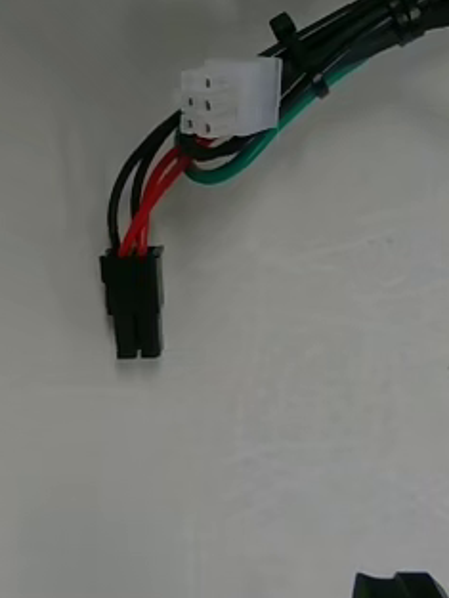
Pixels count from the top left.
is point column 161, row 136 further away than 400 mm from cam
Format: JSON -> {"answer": false}
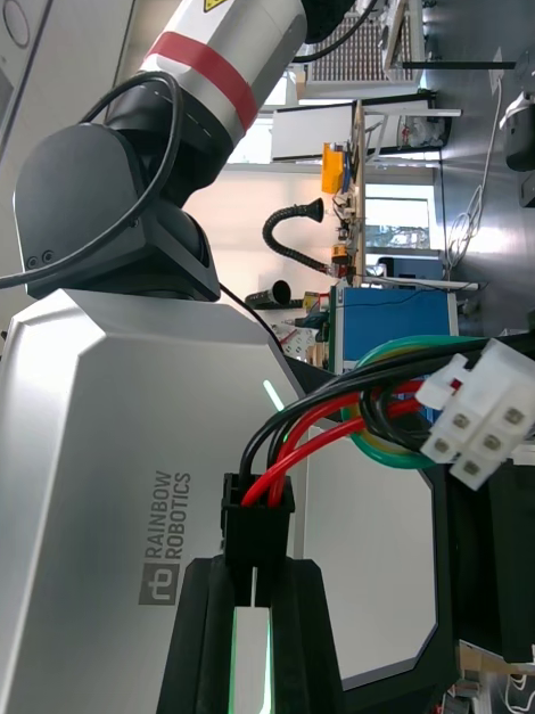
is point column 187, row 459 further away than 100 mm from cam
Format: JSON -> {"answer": true}
